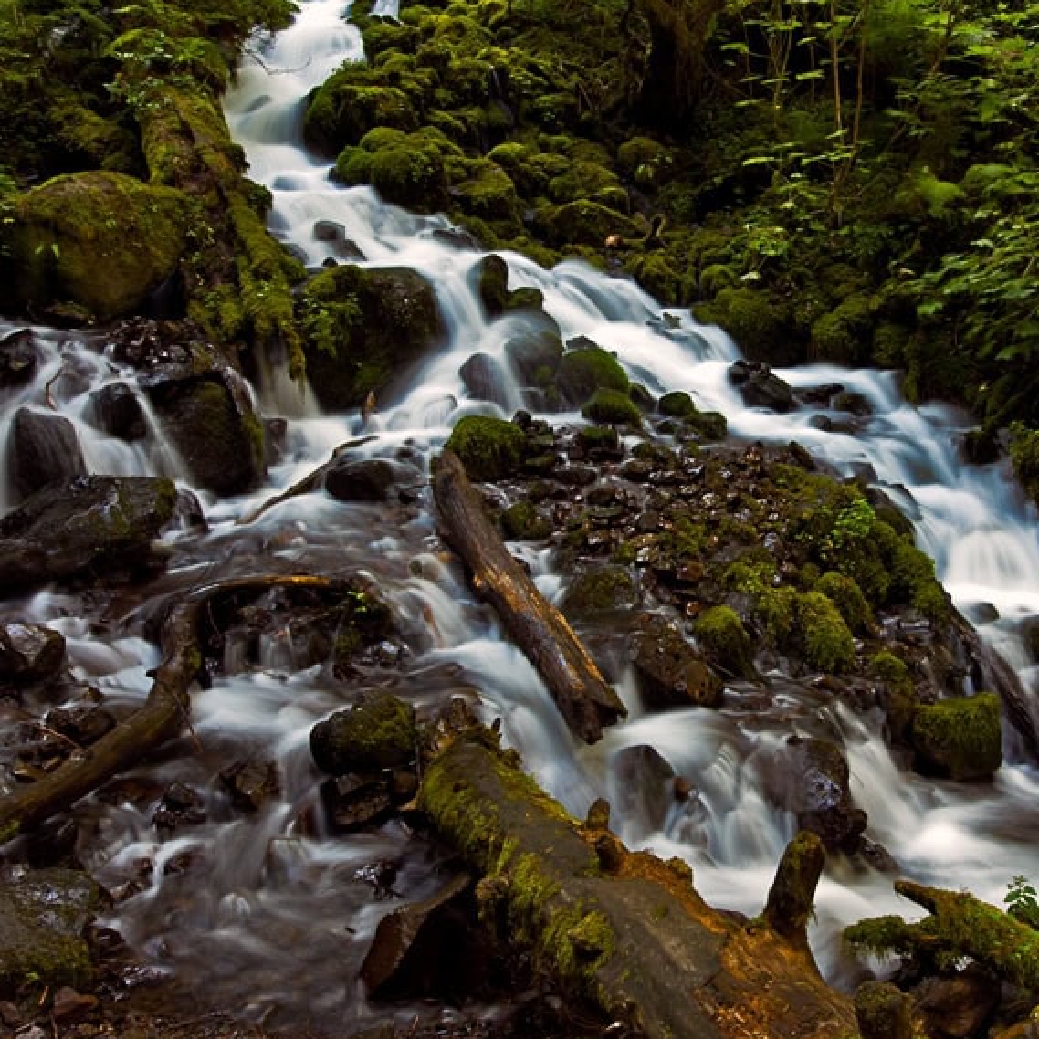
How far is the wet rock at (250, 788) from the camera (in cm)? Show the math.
Edge pixels: (220, 785), (280, 785)
Actual size: about 25.7 cm
Apparent size = 280 - 220 = 60 px
Focal length: about 960 px
Distance = focal length * actual size / apparent size = 960 * 25.7 / 60 = 411.2 cm
